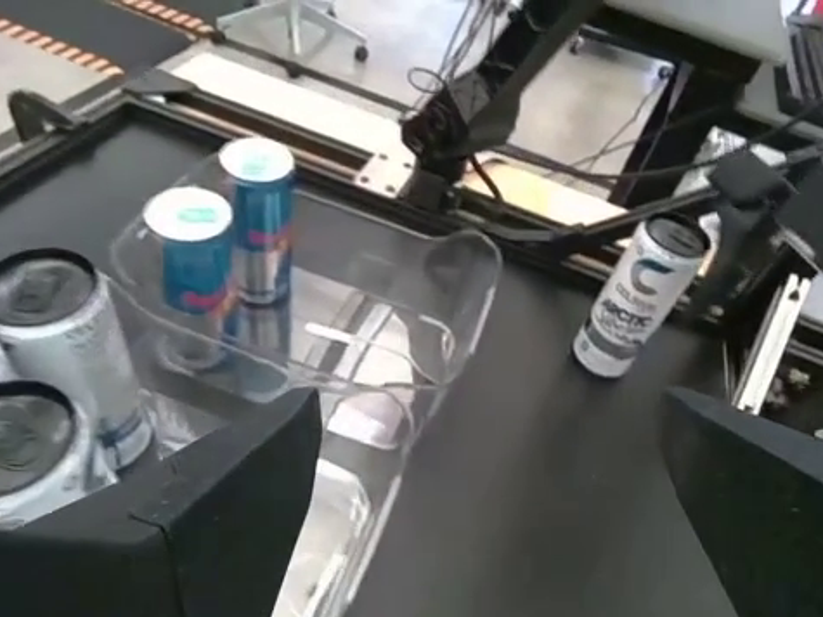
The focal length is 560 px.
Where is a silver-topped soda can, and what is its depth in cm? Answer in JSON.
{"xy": [45, 311], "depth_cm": 27.5}
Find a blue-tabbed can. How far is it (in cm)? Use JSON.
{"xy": [257, 158], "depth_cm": 42.0}
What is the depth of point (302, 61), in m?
2.664
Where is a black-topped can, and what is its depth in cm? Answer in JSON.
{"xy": [11, 458], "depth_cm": 21.8}
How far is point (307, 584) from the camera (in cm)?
35.8
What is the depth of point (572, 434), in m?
0.482
